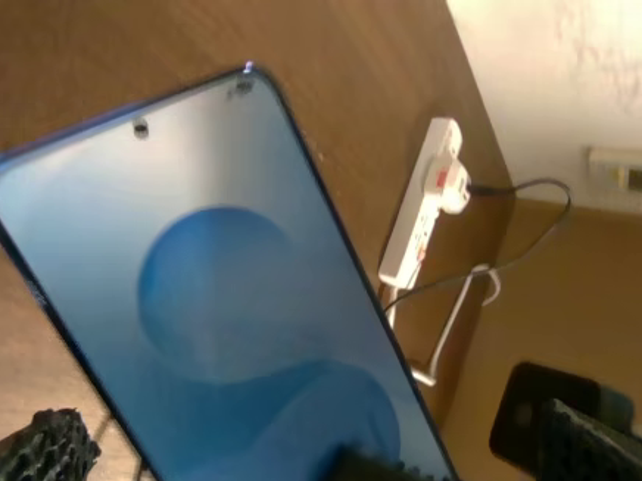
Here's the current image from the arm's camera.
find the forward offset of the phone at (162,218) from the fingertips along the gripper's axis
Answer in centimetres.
3.5 centimetres
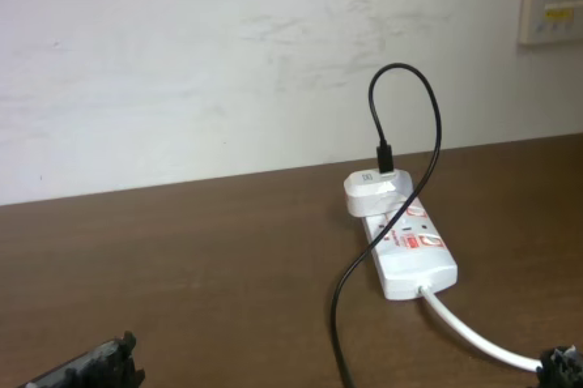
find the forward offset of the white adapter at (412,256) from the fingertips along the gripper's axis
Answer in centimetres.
24.7 centimetres
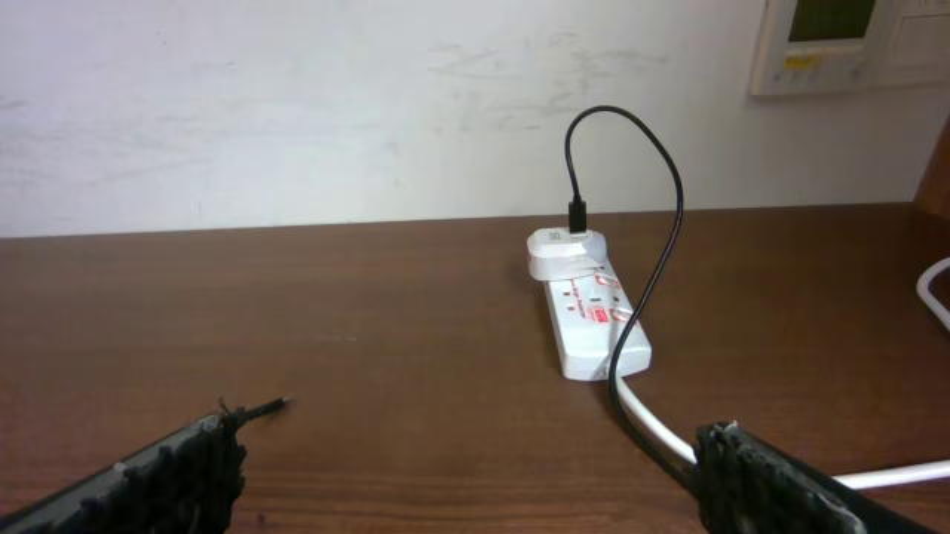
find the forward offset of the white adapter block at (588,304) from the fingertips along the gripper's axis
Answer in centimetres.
27.3 centimetres
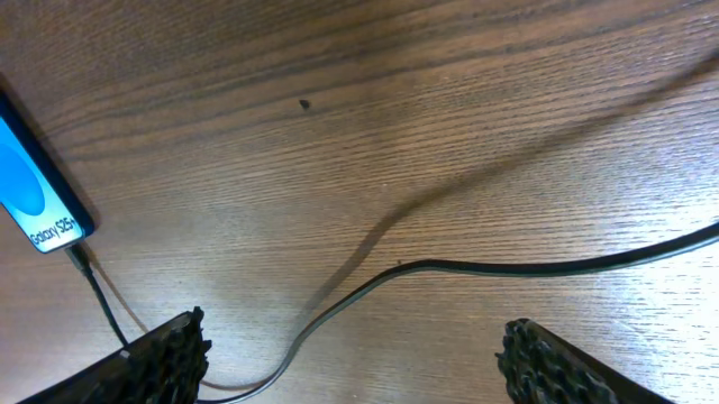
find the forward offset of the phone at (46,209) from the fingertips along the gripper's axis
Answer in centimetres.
15.3 centimetres
